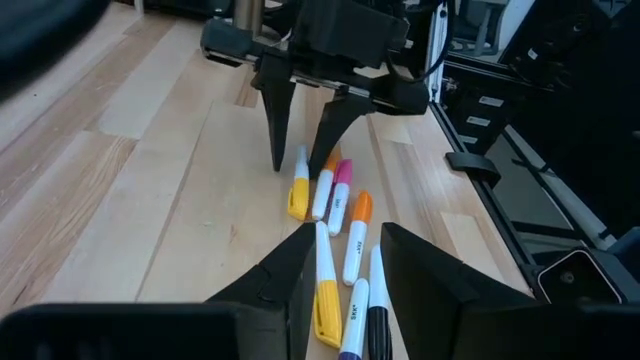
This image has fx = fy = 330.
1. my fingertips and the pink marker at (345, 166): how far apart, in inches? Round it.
The fingertips are 7in from the pink marker at (345, 166).
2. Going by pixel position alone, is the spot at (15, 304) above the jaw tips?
No.
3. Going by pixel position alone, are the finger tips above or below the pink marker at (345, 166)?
The finger tips appear below the pink marker at (345, 166) in the image.
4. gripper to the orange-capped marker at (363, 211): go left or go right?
Right, I think.
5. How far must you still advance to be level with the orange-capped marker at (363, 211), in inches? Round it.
Still 5in.
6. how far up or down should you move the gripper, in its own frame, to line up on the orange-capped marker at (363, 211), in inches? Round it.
The gripper's vertical error to the orange-capped marker at (363, 211), expressed in its own frame, is 2in down.
